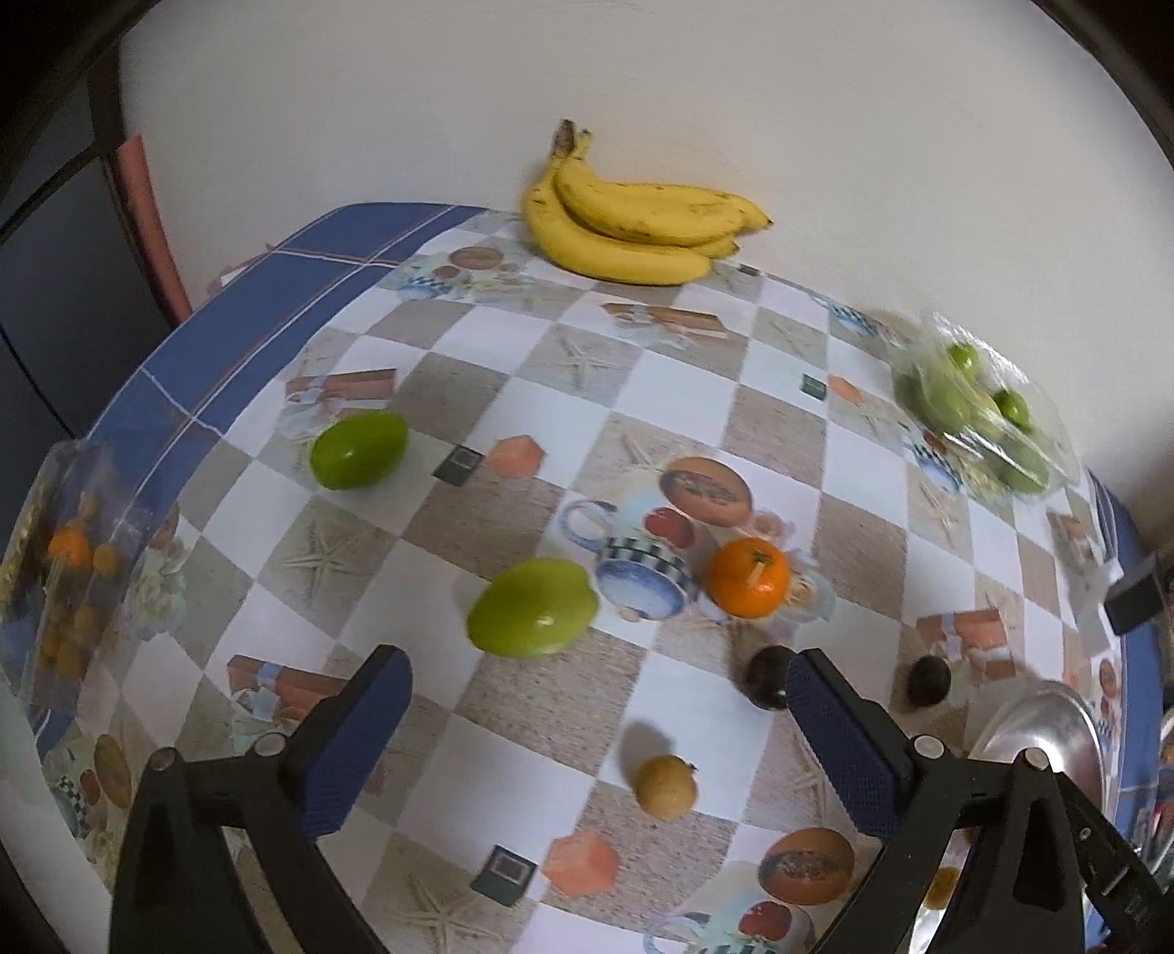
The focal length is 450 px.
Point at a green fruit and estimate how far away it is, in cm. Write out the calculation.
Pixel: (533, 607)
Opposite edges: (467, 636), (591, 585)
Size in pixels = √((591 - 467)² + (636 - 585)²) = 134 px
Real size ≈ 5.4 cm
Depth = focal length × real size / size in pixels = 450 × 5.4 / 134 = 18.1 cm
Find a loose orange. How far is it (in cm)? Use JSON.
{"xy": [749, 577], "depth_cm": 18.2}
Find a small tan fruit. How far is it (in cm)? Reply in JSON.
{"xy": [666, 786], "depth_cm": 14.6}
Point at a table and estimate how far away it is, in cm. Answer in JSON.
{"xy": [778, 412], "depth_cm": 27.4}
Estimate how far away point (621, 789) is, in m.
0.163
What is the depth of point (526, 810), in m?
0.155
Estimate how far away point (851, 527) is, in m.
0.234
